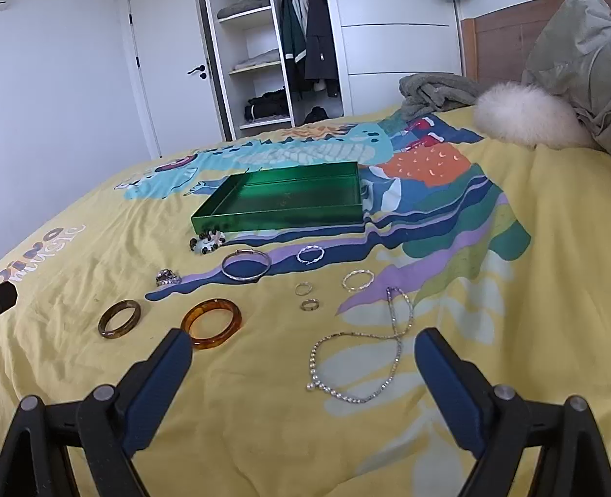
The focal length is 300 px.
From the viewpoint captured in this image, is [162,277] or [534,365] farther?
[162,277]

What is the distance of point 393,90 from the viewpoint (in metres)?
1.49

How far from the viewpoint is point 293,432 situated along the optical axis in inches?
8.33

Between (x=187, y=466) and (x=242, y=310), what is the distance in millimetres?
194

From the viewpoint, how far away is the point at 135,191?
83.4 cm

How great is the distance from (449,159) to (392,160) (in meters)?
0.18

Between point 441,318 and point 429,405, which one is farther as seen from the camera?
point 441,318

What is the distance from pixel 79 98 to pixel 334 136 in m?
2.12

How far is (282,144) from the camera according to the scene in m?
1.00

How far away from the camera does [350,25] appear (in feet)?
4.29

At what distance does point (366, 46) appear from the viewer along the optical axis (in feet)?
4.49

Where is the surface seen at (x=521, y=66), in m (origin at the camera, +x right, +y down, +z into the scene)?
(0.760, -0.634, 0.690)

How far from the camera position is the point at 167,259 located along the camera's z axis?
474 millimetres

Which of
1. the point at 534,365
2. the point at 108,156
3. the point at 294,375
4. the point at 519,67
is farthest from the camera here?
the point at 108,156

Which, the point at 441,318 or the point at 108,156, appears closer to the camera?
the point at 441,318

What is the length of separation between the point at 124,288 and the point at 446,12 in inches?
75.45

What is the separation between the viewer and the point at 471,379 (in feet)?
0.23

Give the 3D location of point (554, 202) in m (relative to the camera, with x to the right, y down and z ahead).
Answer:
(0.276, -0.049, 0.241)

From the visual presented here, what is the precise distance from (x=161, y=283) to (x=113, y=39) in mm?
2800

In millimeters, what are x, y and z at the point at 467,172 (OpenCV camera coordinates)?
(278, -130, 447)

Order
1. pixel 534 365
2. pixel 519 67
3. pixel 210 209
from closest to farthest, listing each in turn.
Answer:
pixel 534 365
pixel 210 209
pixel 519 67

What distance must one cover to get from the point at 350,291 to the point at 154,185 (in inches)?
31.12

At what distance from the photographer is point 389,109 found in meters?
1.24
